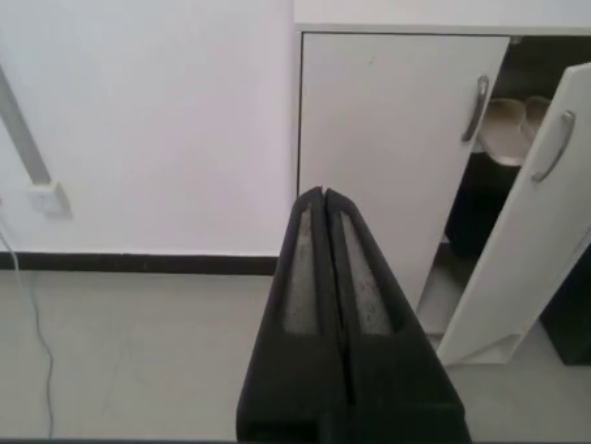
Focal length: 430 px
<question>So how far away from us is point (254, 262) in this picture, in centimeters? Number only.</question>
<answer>109.3</answer>
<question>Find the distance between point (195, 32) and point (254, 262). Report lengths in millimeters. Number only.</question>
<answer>566</answer>
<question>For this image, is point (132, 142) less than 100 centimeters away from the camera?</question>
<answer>yes</answer>
